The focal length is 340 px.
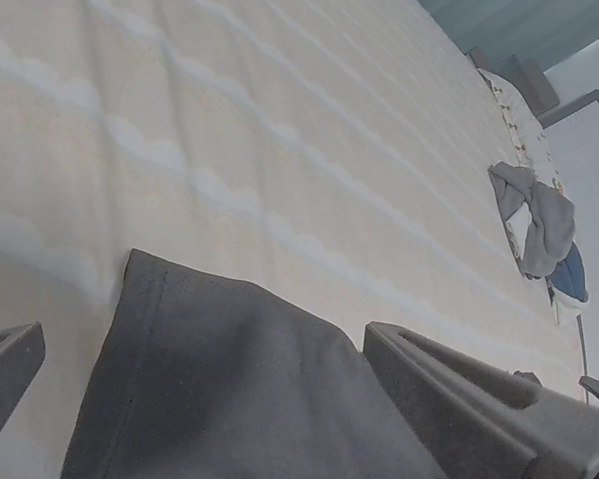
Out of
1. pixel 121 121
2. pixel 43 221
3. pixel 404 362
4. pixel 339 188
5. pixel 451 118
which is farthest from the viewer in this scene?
pixel 451 118

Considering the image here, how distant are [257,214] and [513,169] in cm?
70.1

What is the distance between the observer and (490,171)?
70.8 cm

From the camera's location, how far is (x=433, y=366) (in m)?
0.085

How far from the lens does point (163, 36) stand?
185 millimetres

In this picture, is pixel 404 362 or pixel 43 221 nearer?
pixel 404 362

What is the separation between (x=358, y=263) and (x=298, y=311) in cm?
7.8

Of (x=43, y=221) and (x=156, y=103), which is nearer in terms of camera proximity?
(x=43, y=221)

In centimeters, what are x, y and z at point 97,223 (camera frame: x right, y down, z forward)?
(-8.7, -0.4, 13.2)

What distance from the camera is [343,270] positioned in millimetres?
248

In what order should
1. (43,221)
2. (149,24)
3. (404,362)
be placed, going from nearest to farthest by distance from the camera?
(404,362) → (43,221) → (149,24)

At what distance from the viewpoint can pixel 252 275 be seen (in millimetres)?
190

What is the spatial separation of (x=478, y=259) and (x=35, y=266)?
50.9 cm

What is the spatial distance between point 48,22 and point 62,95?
0.052 metres

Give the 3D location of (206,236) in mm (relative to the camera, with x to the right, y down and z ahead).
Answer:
(-47, -1, 174)

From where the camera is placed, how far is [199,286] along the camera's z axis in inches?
6.31

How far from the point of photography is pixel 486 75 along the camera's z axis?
4.521 feet

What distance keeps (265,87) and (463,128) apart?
575mm

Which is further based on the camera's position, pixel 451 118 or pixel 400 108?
pixel 451 118

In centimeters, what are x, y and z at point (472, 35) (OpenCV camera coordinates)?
(92.0, -93.7, 149.2)

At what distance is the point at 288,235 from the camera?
0.715 ft

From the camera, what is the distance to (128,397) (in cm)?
12.4

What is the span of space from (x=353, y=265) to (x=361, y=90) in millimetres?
214
